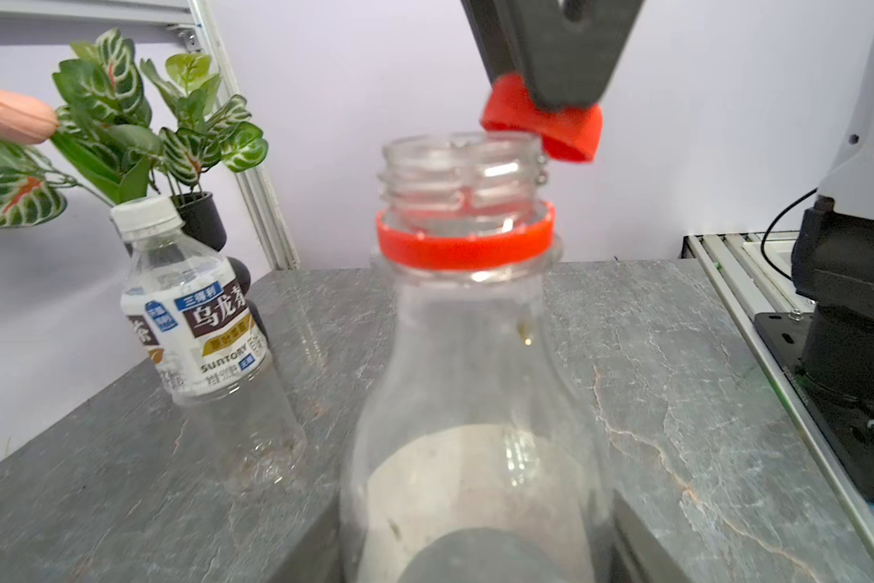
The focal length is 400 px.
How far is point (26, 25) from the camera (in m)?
0.432
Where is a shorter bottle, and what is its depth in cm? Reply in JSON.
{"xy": [183, 302], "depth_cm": 23.5}
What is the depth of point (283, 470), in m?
0.318
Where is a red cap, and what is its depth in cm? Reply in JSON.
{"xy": [567, 128], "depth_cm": 8.4}
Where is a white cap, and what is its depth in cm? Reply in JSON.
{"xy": [148, 216], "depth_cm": 22.9}
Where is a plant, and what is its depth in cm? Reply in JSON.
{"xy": [3, 182], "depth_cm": 34.2}
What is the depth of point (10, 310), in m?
0.422
